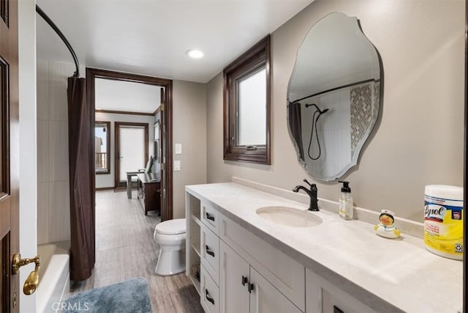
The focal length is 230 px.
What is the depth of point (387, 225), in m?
0.936
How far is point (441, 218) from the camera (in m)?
0.750
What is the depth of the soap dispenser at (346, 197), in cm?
115.9
